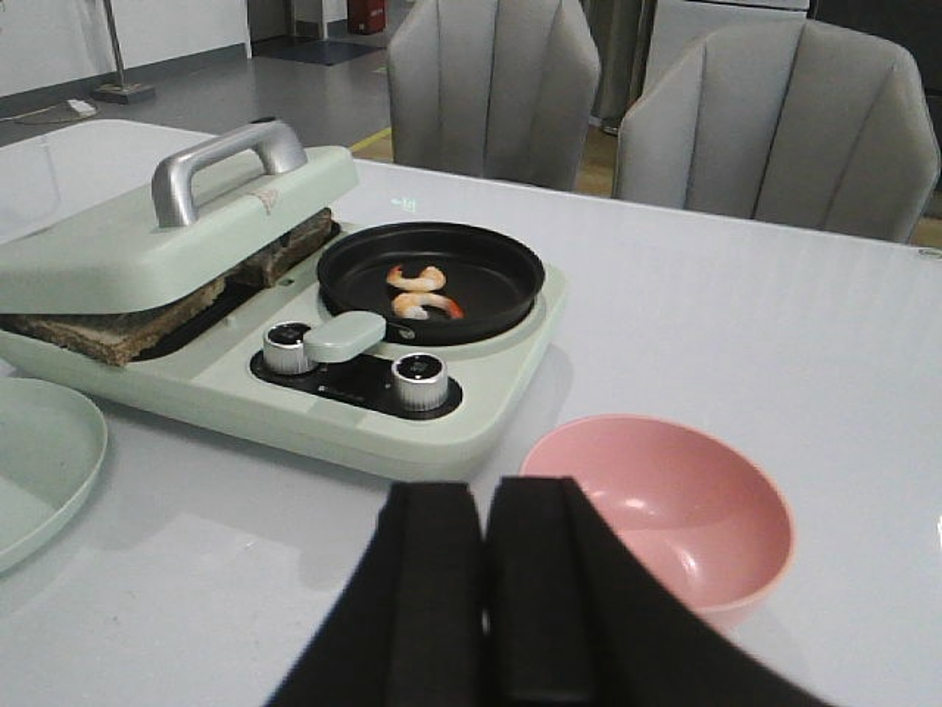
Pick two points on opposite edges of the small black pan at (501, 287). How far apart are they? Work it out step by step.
Actual size: about 15.2 cm
Edge pixels: (320, 285), (542, 285)
Size in pixels = 542 - 320 = 222 px
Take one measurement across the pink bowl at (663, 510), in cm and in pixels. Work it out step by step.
Actual size: about 12.6 cm
Edge pixels: (576, 419), (777, 579)
Size in pixels = sqrt((777 - 576)^2 + (579 - 419)^2) = 257 px
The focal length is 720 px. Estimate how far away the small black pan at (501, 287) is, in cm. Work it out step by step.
Depth = focal length * actual size / size in pixels = 720 * 15.2 / 222 = 49.3 cm
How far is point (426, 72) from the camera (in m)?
1.703
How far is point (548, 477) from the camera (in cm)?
10.9
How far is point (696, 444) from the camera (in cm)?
39.5
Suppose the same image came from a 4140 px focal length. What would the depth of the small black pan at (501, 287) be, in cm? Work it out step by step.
Depth = focal length * actual size / size in pixels = 4140 * 15.2 / 222 = 283.5 cm
